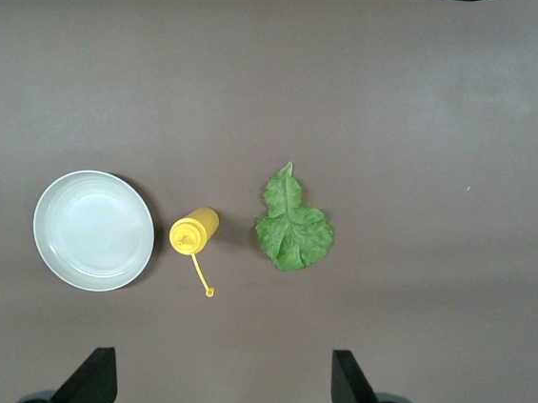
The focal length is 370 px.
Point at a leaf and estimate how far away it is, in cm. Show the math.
Location: (297, 232)
Edges: (266, 189), (313, 262)
Size in pixels = √((313 - 266)² + (262 - 189)²) = 87 px
Physical size ≈ 14.0 cm
Depth = focal length × physical size / size in pixels = 370 × 14.0 / 87 = 59.5 cm
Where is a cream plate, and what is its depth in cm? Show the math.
Location: (93, 227)
Edges: (49, 186), (137, 274)
Size in pixels = √((137 - 49)² + (274 - 186)²) = 124 px
Physical size ≈ 19.8 cm
Depth = focal length × physical size / size in pixels = 370 × 19.8 / 124 = 59.1 cm
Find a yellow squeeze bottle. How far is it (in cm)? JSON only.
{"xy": [190, 231], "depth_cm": 44.9}
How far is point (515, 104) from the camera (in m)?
0.55
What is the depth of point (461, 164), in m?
0.57
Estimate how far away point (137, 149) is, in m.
0.59
